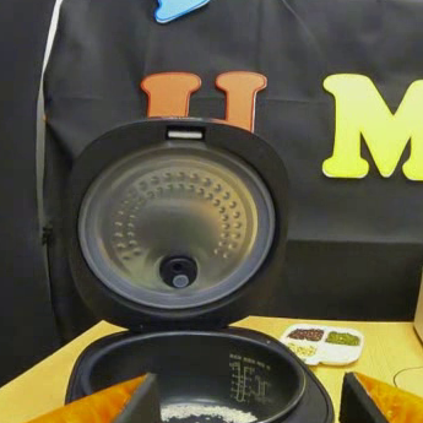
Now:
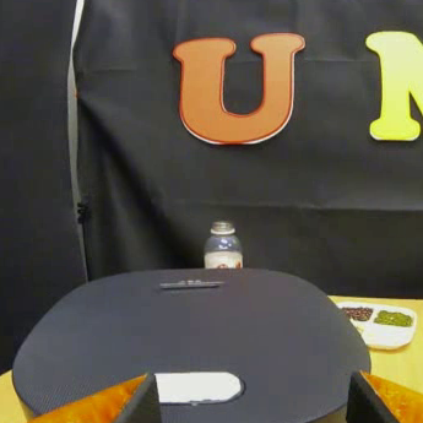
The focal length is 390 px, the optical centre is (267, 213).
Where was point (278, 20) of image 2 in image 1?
[243, 57]
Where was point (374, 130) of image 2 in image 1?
[326, 168]
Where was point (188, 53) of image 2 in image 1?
[155, 86]
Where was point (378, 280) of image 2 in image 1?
[327, 304]
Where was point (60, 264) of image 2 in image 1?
[24, 285]
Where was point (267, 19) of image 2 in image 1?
[233, 55]
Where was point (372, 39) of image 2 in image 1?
[329, 81]
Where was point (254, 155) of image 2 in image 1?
hidden
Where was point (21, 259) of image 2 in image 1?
out of view
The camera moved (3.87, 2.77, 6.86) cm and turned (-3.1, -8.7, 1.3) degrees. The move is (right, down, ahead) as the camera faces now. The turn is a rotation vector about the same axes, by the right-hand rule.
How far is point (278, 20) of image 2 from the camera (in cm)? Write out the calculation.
Match in image 1: (243, 57)
Lens distortion: too large to triangulate
Estimated depth: about 83.9 cm
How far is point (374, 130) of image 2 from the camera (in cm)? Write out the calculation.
Match in image 1: (326, 168)
Lens distortion: too large to triangulate
Estimated depth: about 83.7 cm
